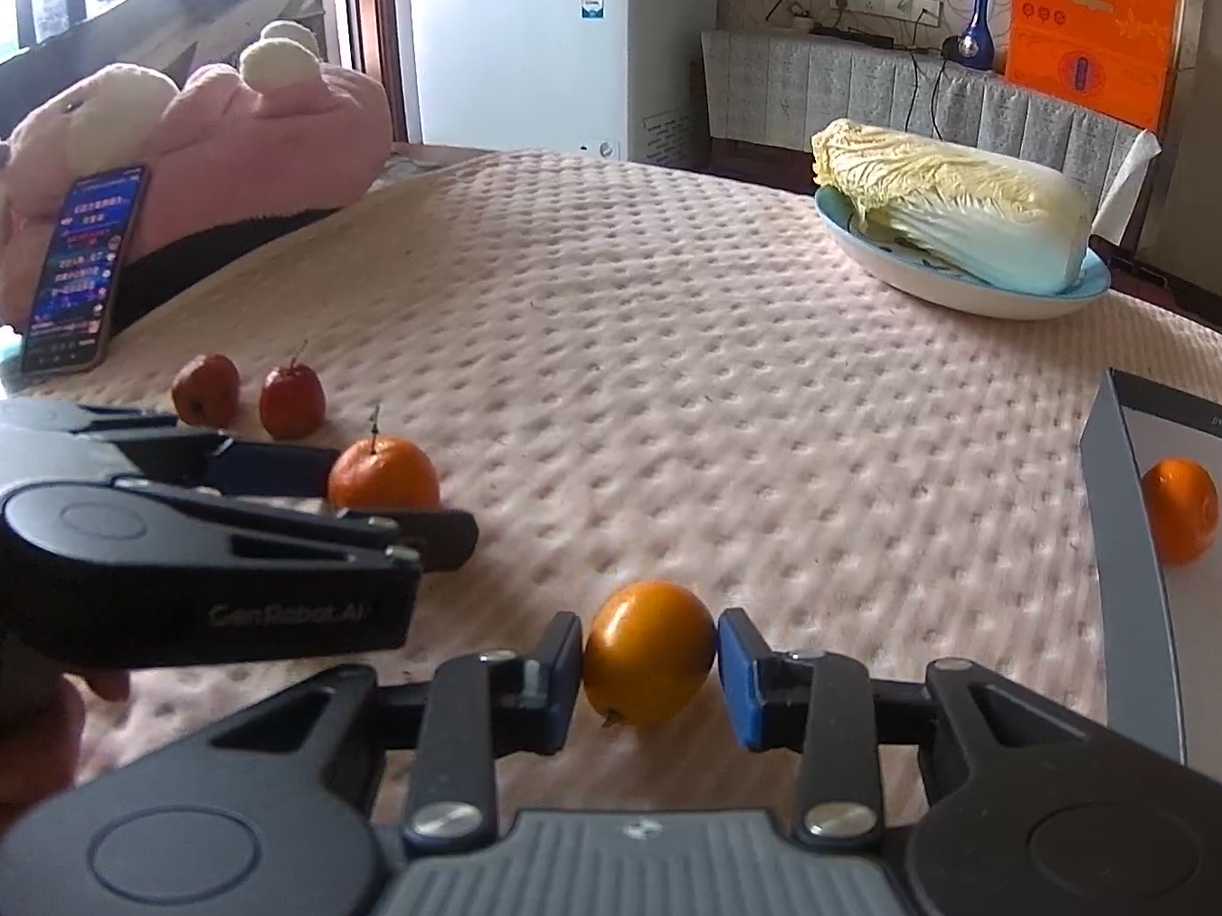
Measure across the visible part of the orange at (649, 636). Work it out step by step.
Real size ≈ 3.1 cm
Endpoints: (647, 725), (651, 581)
Size in pixels = sqrt((651 - 647)^2 + (725 - 581)^2) = 144 px
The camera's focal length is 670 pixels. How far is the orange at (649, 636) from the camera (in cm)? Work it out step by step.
Depth = focal length * real size / size in pixels = 670 * 3.1 / 144 = 14.4 cm
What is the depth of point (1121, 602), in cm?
17.3
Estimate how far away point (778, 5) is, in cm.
178.3
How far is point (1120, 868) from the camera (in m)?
0.04
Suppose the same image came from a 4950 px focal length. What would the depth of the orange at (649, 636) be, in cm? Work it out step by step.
Depth = focal length * real size / size in pixels = 4950 * 3.1 / 144 = 106.6 cm
